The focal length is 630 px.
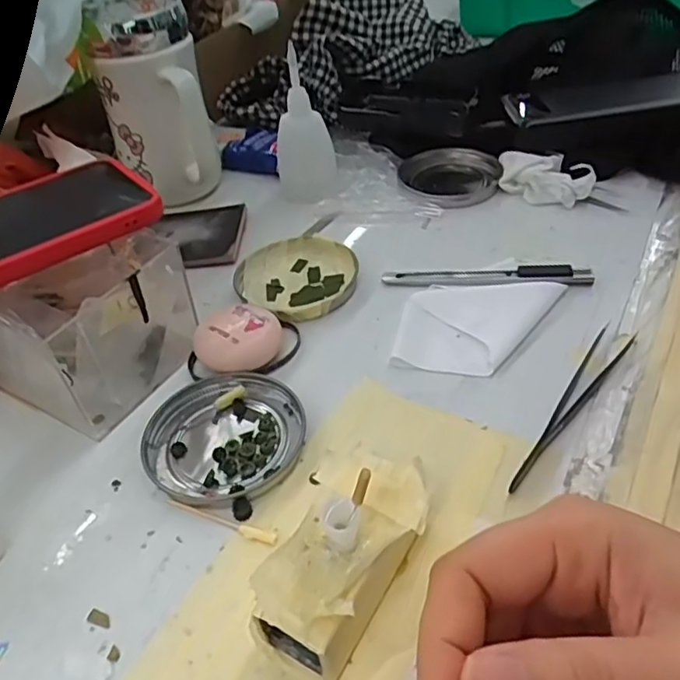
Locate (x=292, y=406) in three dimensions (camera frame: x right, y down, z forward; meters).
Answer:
(-0.025, 0.035, 0.326)

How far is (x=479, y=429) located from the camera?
306mm

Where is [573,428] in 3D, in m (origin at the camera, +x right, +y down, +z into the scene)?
(0.112, 0.042, 0.300)

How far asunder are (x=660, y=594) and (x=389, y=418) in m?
0.165

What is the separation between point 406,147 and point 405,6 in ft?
0.675

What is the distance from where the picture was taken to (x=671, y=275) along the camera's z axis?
0.367m

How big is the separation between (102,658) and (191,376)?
14.8 cm

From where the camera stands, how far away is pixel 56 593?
263 mm

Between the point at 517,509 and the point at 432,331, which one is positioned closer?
the point at 517,509

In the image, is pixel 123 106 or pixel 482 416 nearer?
pixel 482 416

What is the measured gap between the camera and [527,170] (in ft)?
1.506

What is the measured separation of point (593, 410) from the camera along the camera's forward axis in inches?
12.15

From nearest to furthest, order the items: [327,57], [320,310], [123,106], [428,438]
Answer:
[428,438], [320,310], [123,106], [327,57]

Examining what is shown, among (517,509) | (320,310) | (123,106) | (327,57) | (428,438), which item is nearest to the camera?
(517,509)

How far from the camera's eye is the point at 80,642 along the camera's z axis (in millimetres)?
246

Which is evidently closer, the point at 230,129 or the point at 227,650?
the point at 227,650

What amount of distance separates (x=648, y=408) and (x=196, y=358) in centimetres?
23.6

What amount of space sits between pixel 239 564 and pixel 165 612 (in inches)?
1.34

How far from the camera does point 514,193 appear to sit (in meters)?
0.462

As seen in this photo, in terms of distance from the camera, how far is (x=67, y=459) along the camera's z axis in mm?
318

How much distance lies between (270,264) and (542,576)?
301 mm

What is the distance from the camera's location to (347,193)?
48.2 cm

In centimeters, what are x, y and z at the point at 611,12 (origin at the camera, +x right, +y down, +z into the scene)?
(22.5, -27.2, 51.8)
